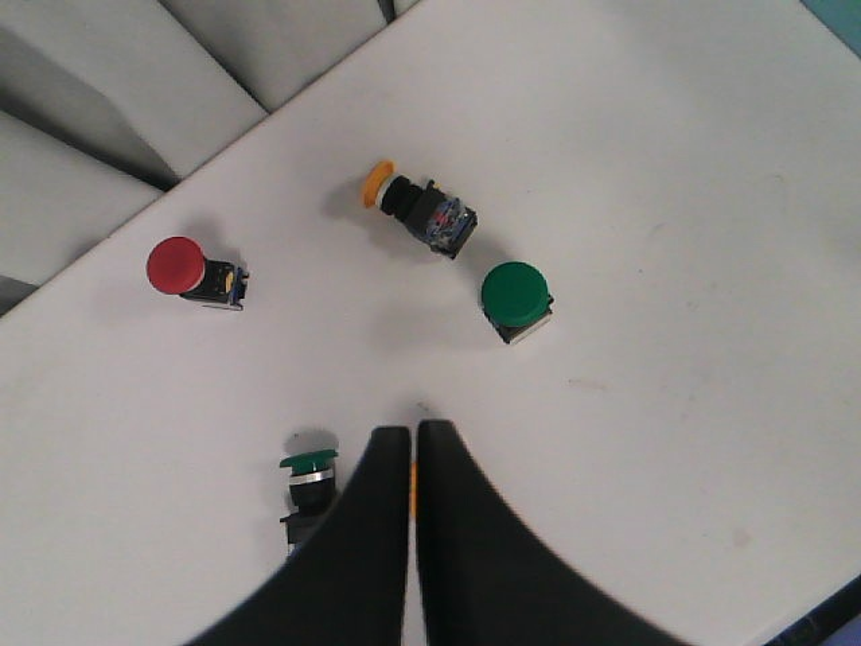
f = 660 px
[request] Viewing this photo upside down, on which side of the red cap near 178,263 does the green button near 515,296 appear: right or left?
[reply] left
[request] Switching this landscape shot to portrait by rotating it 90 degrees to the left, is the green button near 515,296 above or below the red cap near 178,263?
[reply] above
